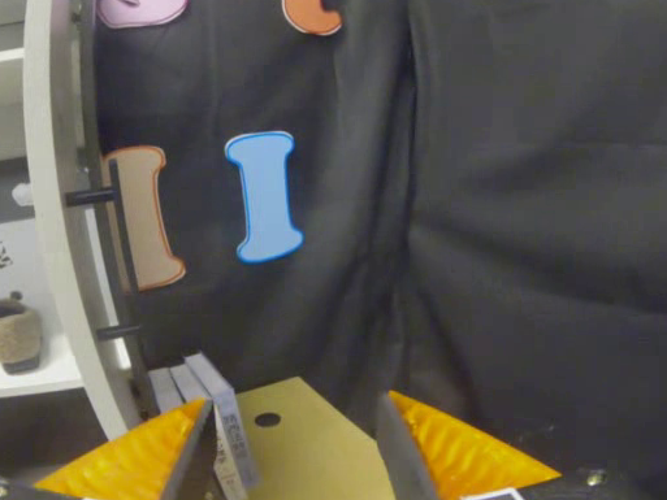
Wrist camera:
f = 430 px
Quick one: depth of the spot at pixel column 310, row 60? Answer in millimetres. About 888 millimetres.
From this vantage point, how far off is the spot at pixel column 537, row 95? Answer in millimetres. The depth is 716 millimetres.
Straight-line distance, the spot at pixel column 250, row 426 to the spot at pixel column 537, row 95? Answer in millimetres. I'd say 1051 millimetres.
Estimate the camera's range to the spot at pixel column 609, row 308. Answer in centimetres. Maybe 68.2 centimetres.
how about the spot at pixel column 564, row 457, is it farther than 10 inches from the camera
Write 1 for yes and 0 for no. 1
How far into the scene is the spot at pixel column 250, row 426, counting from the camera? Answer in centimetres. The depth is 91.7 centimetres.
